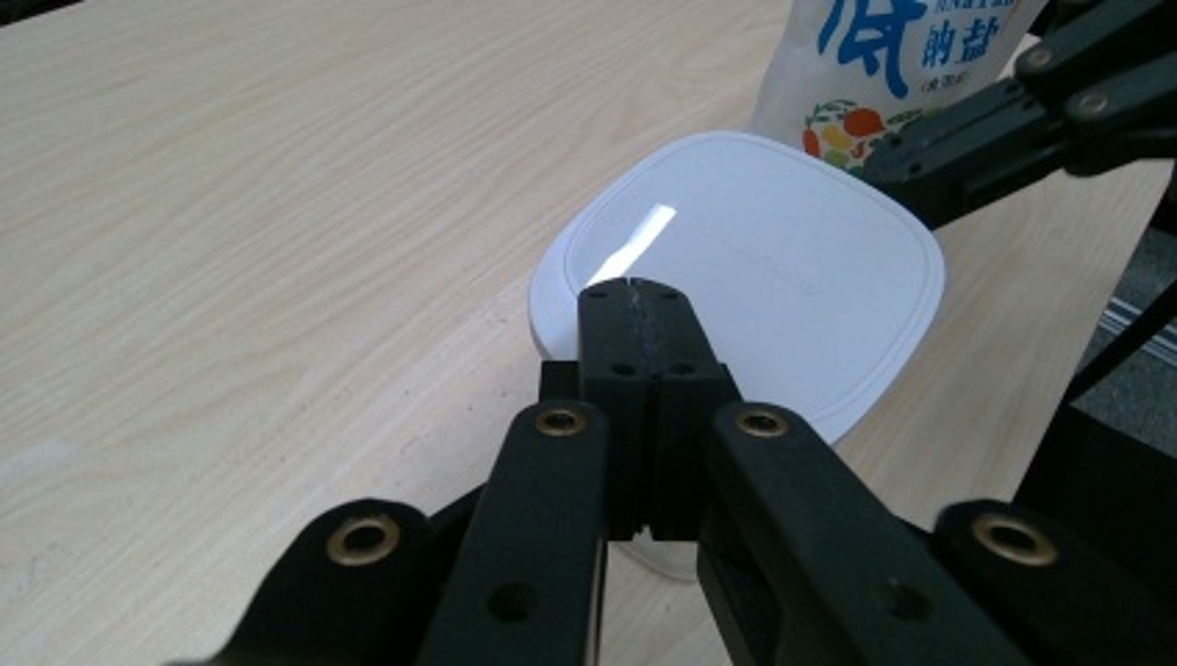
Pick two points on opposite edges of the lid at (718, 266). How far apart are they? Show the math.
Actual size ≈ 7.4 cm
Opposite edges: (572, 223), (926, 327)
Size in the image = √((926 - 572)² + (327 - 223)²) = 369 px
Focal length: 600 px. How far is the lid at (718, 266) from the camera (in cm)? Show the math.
Distance = focal length × actual size / size in the image = 600 × 7.4 / 369 = 12.0 cm
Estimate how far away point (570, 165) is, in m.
0.32
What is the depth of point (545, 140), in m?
0.34
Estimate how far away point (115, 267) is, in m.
0.27
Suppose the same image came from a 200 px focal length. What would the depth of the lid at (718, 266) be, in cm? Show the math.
Distance = focal length × actual size / size in the image = 200 × 7.4 / 369 = 4.0 cm
